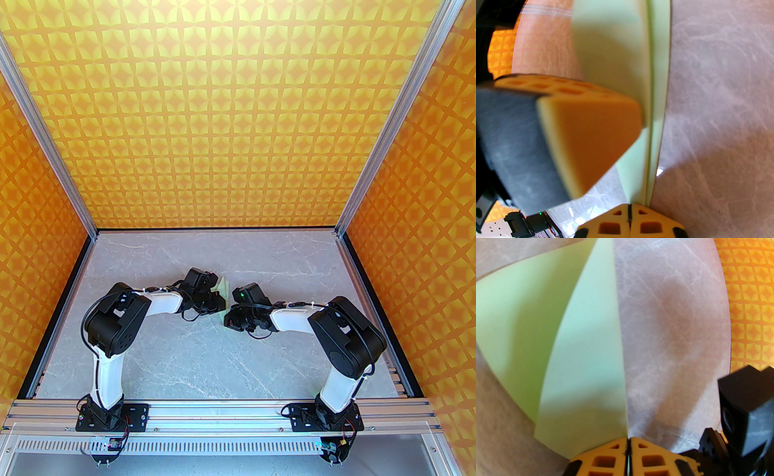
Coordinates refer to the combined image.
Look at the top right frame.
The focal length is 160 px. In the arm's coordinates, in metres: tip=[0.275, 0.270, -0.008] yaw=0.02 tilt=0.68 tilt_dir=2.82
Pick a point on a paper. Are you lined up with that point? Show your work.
Paper: pixel (655, 93)
Where the gripper would land if lowered straight down: (632, 205)
Offset right in the image ~ 0.011 m
Offset up in the image ~ 0.068 m
Image right, in the arm's axes = (cos(yaw), sin(yaw)) = (cos(0.02), sin(0.02)) = (1.000, 0.020)
Image up, in the arm's axes = (-sin(yaw), cos(yaw)) = (-0.020, 1.000)
Move = offset right * image right + offset up * image up = 0.011 * (1.000, 0.020) + 0.068 * (-0.020, 1.000) = (0.010, 0.068) m
Goal = tip + move = (0.275, 0.270) + (0.010, 0.068) = (0.285, 0.338) m
Length of the move = sqrt(0.010**2 + 0.068**2) = 0.069 m
Lined up (within 0.02 m)? 0.069 >= 0.02, so no
